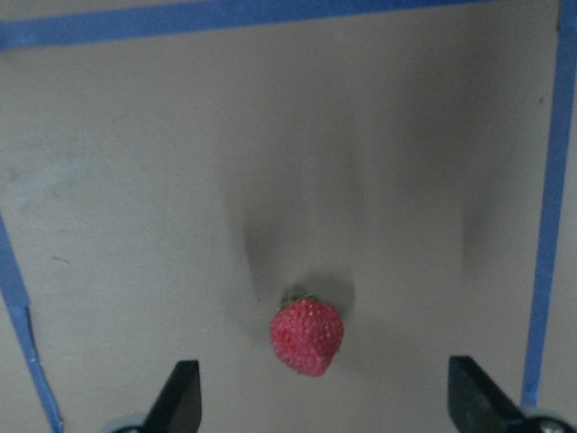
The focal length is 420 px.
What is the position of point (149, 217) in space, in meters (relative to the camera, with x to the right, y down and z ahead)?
(-0.058, 0.000, 0.172)

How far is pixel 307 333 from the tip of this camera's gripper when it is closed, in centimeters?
1.5

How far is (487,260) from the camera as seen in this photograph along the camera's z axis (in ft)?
0.655

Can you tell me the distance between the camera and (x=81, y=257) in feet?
0.567

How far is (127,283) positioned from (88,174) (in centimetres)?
4.9

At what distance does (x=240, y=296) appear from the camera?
18.9 centimetres

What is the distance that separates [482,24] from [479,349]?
0.508ft

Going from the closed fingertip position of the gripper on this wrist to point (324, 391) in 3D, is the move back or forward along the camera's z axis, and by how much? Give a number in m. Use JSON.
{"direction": "forward", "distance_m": 0.051}

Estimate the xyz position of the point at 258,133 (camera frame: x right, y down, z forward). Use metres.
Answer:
(-0.013, -0.034, 0.167)

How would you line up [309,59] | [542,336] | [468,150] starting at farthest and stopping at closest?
[542,336], [468,150], [309,59]

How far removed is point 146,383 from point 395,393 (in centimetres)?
12.5

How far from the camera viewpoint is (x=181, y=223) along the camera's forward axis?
17.4 cm

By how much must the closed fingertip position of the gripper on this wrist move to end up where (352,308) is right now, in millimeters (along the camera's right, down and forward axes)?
(18, -15, 38)

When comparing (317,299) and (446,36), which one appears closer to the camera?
(446,36)

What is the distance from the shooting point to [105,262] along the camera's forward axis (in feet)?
0.574

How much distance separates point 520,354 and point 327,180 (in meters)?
0.144

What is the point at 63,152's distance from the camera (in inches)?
6.27

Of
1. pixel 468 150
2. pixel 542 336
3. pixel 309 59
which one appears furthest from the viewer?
pixel 542 336

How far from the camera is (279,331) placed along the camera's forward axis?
0.174 metres

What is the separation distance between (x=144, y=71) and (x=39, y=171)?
0.056 metres

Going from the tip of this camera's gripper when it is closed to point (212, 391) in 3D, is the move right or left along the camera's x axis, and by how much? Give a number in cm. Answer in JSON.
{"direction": "left", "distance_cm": 5.0}

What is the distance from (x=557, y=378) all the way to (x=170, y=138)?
0.237 meters

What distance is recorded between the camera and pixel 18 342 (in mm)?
181

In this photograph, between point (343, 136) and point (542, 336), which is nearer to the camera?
point (343, 136)

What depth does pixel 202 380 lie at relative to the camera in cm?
19.9

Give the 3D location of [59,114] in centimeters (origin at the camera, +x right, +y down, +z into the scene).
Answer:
(-8.6, -3.9, 15.5)

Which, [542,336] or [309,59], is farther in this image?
[542,336]
